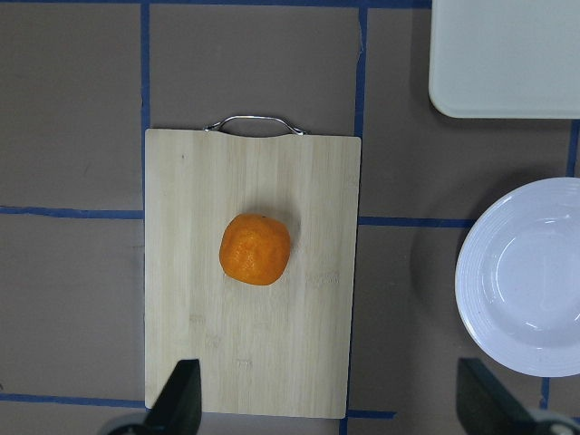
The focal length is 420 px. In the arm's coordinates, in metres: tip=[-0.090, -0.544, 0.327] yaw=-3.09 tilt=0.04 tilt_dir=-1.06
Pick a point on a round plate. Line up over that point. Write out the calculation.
Round plate: at (518, 263)
Going straight down, the gripper lands at: (311, 248)
Error right in the picture: about 0.236 m
Error up in the picture: about -0.020 m
Picture right, in the arm's axes = (cos(yaw), sin(yaw)) = (cos(-3.09), sin(-3.09)) = (-0.999, -0.052)
Picture up, in the arm's axes = (-sin(yaw), cos(yaw)) = (0.052, -0.999)
Move = error right * picture right + error up * picture up = 0.236 * (-0.999, -0.052) + (-0.020) * (0.052, -0.999) = (-0.237, 0.008) m
Target = tip + move = (-0.090, -0.544) + (-0.237, 0.008) = (-0.327, -0.536) m
Length of the move = sqrt((-0.237)^2 + 0.008^2) = 0.237 m
Lined up already (within 0.02 m)? 0.237 >= 0.02, so no
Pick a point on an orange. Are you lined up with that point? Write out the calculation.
Orange: at (255, 249)
Going straight down, the gripper lands at: (311, 248)
Error right in the picture: about -0.056 m
Error up in the picture: about 0.010 m
Picture right, in the arm's axes = (cos(yaw), sin(yaw)) = (cos(-3.09), sin(-3.09)) = (-0.999, -0.052)
Picture up, in the arm's axes = (-sin(yaw), cos(yaw)) = (0.052, -0.999)
Move = error right * picture right + error up * picture up = -0.056 * (-0.999, -0.052) + 0.010 * (0.052, -0.999) = (0.056, -0.007) m
Target = tip + move = (-0.090, -0.544) + (0.056, -0.007) = (-0.034, -0.551) m
Length of the move = sqrt(0.056^2 + (-0.007)^2) = 0.056 m
Lined up (within 0.02 m)? 0.056 >= 0.02, so no
